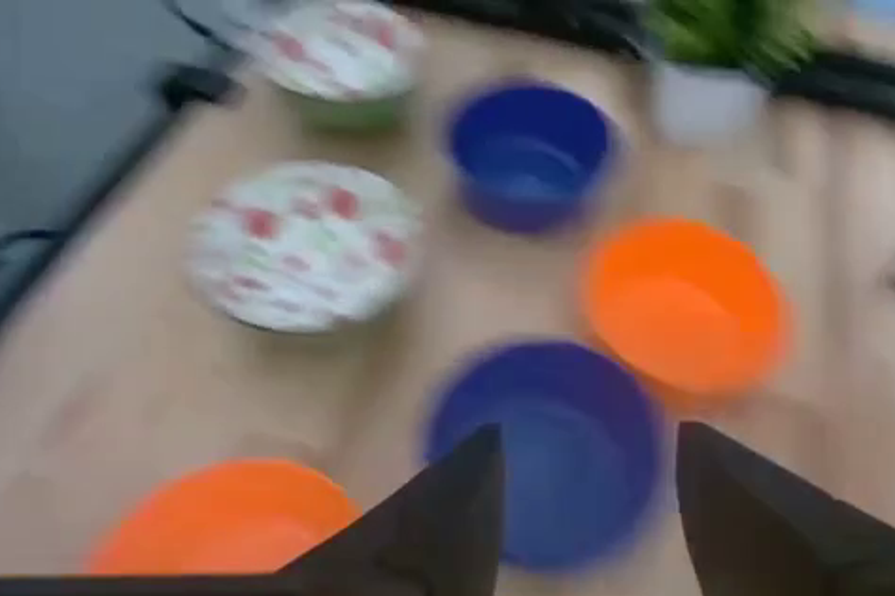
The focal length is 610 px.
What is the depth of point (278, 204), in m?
0.35
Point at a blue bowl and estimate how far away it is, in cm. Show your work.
Location: (548, 453)
Edge pixels: (481, 356), (626, 542)
Size in pixels = √((626 - 481)² + (542 - 356)²) = 236 px
Actual size ≈ 11.4 cm
Distance = focal length · actual size / size in pixels = 610 · 11.4 / 236 = 29.5 cm
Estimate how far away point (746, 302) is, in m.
0.37
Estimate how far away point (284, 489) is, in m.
0.27
